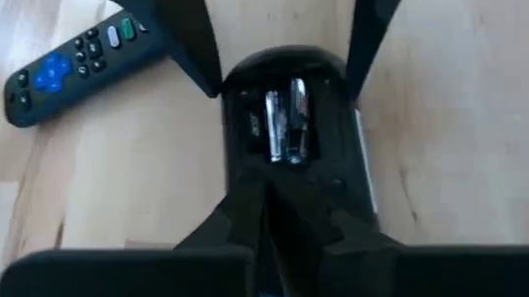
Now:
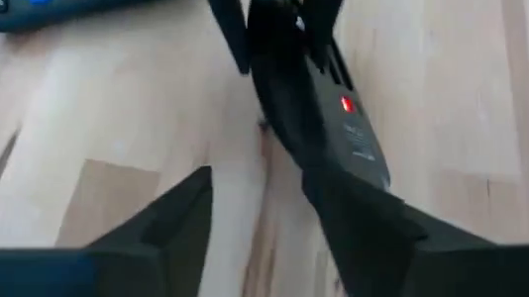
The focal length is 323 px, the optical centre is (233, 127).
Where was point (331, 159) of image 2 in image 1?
moved
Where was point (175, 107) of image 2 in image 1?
[199, 169]
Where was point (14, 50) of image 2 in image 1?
[47, 136]
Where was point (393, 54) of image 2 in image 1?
[433, 58]
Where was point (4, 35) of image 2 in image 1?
[37, 124]
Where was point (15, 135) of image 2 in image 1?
[62, 221]
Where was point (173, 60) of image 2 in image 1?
[189, 118]
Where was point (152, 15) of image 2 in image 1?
[160, 73]
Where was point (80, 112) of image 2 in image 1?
[113, 189]
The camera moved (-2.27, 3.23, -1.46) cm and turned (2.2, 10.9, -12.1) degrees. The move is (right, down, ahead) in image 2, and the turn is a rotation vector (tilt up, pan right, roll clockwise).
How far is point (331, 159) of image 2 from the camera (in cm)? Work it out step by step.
Match in image 1: it moved, so can't triangulate
Estimated depth ≈ 11.4 cm
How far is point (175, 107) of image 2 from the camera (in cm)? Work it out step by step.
Match in image 1: (199, 169)
Lens distortion: small
Corrected for the turn = (199, 169) rotated by (-2.2, -10.9, 12.1) degrees = (125, 169)
Parallax in y = 169 − 107 = 62 px
Pixels from centre = 169 − 127 = 42 px
Depth = (focal length × move down − pixels from centre × move ahead) / parallax = (323 × 3.23 − 42 × (-1.46)) / 62 = (1043.29 − (-61.32)) / 62 = 1104.61 / 62 = 17.8 cm
